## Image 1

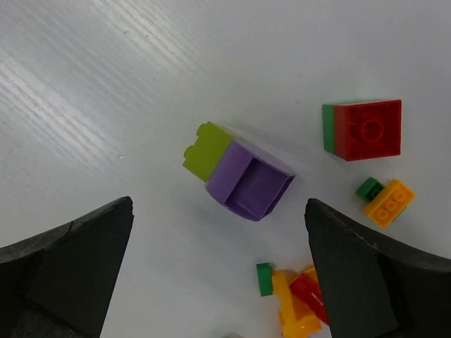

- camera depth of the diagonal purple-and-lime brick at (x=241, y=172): 16 centimeters
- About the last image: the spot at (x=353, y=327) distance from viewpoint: 9 centimeters
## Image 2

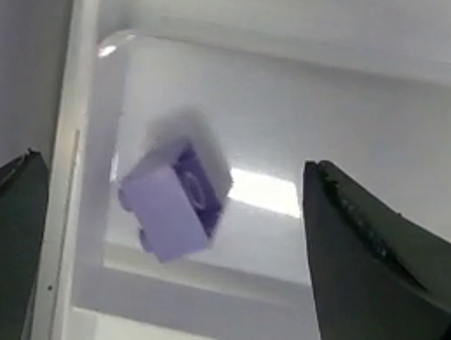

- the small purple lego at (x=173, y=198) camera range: 23 centimeters
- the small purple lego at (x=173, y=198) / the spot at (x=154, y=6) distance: 7 centimeters
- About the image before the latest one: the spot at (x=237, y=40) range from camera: 19 centimeters
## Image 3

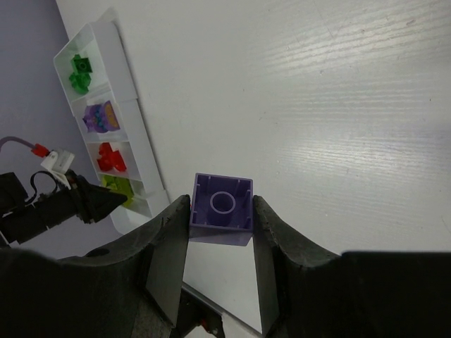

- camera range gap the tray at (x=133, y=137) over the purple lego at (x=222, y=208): 35 centimeters
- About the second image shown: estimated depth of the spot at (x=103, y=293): 26 centimeters
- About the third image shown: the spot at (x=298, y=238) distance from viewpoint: 9 centimeters
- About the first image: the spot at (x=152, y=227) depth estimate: 22 centimeters
